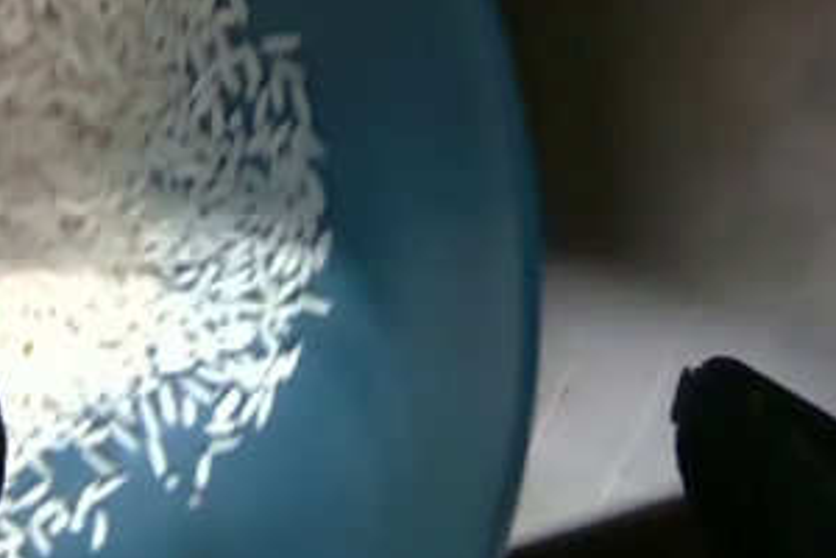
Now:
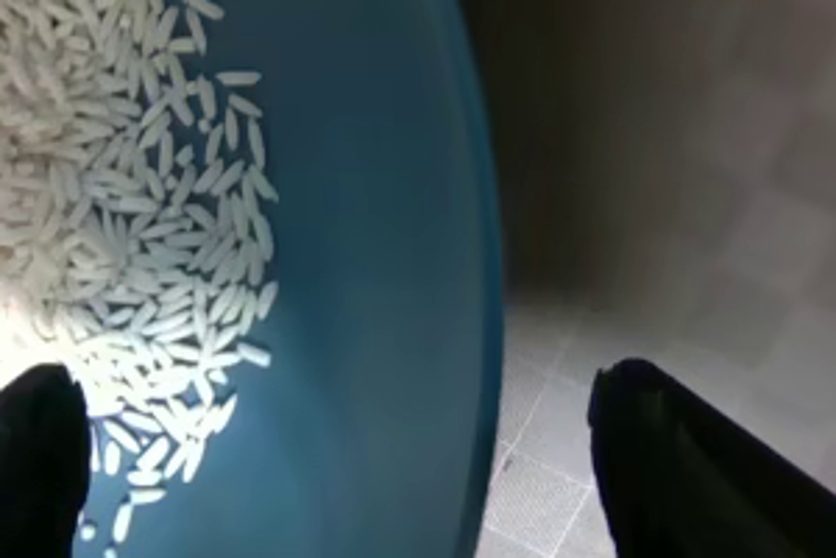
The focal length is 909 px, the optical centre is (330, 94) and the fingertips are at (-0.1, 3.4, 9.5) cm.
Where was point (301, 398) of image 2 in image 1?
[363, 343]
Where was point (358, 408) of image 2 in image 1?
[418, 349]
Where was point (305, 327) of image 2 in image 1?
[364, 274]
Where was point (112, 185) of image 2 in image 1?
[169, 154]
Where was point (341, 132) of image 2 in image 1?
[379, 84]
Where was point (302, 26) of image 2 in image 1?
out of view
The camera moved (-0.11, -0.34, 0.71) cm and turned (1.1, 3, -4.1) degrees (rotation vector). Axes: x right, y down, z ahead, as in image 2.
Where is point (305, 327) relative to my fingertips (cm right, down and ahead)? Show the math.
In image 1: (364, 274)
Lens distortion: small
Without the rotation = (364, 274) rotated by (-1.1, -3, 4.1) degrees = (303, 292)
Parallax in y = 292 - 327 = -35 px
Pixels from centre = 292 - 94 = 198 px
Depth = (focal length * move down - pixels from centre * move ahead) / parallax = (909 * (-0.34) - 198 * 0.71) / (-35) = (-309.06 - 140.58) / (-35) = -449.64 / (-35) = 12.8 cm
Right of the camera = (x - centre x) * depth / focal length = (305 - 330) * 12.8 / 909 = -0.4 cm
Down from the camera = (y - centre y) * depth / focal length = (327 - 94) * 12.8 / 909 = 3.3 cm
From the fingertips = (right, down, depth) - fingertips = (-0.4, 3.3, 12.8) - (-0.1, 3.4, 9.5) = (-0.3, -0.1, 3.3) cm
Would closing now pinch that exact spot? no
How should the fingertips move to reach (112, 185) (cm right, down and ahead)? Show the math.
In image 1: (169, 154)
Lens distortion: small
Without the rotation = (169, 154) rotated by (-1.1, -3, 4.1) degrees = (115, 159)
Parallax in y = 159 - 185 = -26 px
Pixels from centre = 159 - 94 = 65 px
Depth = (focal length * move down - pixels from centre * move ahead) / parallax = (909 * (-0.34) - 65 * 0.71) / (-26) = (-309.06 - 46.15) / (-26) = -355.21 / (-26) = 13.7 cm
Right of the camera = (x - centre x) * depth / focal length = (112 - 330) * 13.7 / 909 = -3.3 cm
Down from the camera = (y - centre y) * depth / focal length = (185 - 94) * 13.7 / 909 = 1.4 cm
From the fingertips = (right, down, depth) - fingertips = (-3.3, 1.4, 13.7) - (-0.1, 3.4, 9.5) = (-3.2, -2.0, 4.2) cm
Would closing now pinch that exact spot? no
